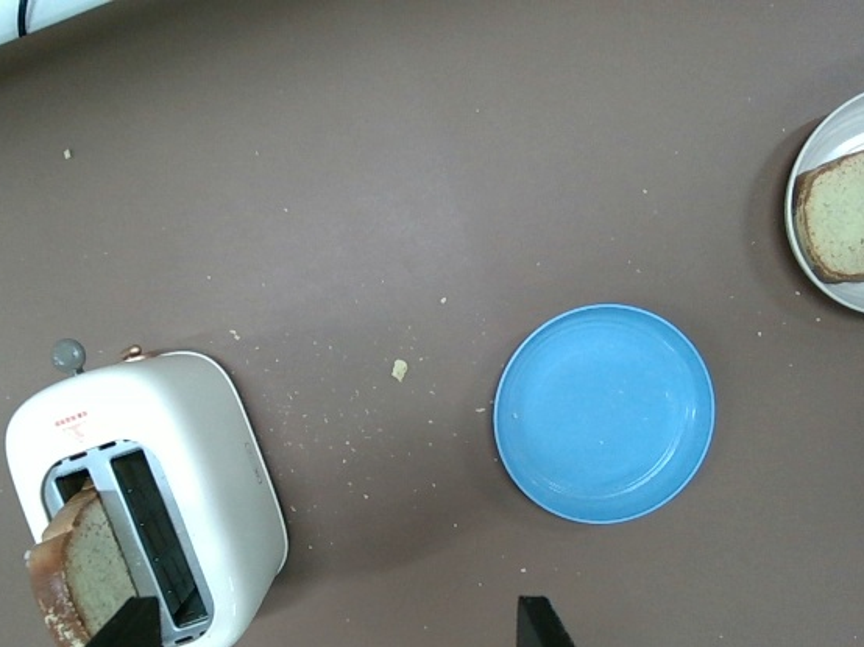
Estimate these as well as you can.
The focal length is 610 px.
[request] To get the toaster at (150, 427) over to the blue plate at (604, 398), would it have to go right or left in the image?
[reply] right
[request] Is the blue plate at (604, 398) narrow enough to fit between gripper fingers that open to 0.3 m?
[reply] Yep
